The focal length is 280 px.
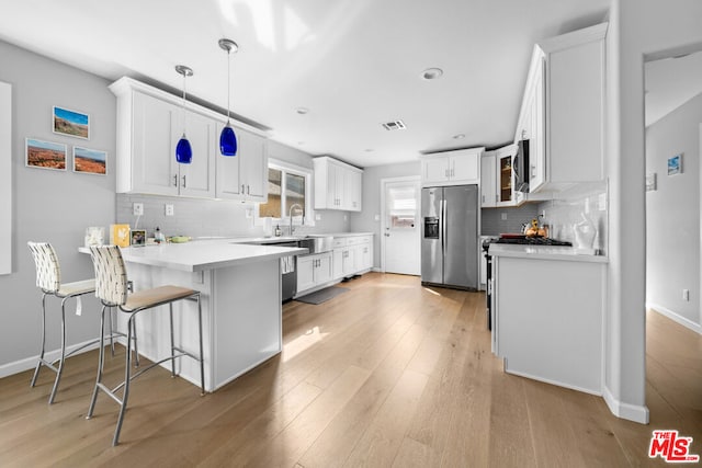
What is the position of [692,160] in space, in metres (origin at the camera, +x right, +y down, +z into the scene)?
(3.35, -0.72, 2.79)

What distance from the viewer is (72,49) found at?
7.06 feet

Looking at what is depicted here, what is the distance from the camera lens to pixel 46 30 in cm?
194

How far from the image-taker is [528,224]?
452cm

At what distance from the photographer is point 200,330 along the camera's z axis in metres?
1.81

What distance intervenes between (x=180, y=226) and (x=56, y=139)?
121cm

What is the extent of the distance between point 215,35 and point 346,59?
3.10 feet

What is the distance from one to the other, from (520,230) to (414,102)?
10.2 feet

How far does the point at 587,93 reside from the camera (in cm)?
179

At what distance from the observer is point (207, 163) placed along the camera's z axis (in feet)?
10.2

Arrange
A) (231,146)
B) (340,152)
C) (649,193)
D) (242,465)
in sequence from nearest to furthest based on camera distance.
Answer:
(242,465) → (231,146) → (649,193) → (340,152)

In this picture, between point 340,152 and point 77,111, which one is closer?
point 77,111

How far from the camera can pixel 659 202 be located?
327 cm

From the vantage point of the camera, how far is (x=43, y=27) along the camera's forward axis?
192cm

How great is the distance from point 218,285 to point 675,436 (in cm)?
262

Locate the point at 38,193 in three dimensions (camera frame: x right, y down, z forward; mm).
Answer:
(-2425, -315, 2211)

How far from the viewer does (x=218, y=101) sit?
3008 mm

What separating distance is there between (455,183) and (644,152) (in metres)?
3.33

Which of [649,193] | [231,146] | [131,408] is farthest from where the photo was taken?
[649,193]

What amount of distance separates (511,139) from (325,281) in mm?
3657

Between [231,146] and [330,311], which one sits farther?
[330,311]

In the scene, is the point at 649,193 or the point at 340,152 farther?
the point at 340,152

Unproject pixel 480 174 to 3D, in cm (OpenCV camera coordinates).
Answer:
(215, -98, 471)
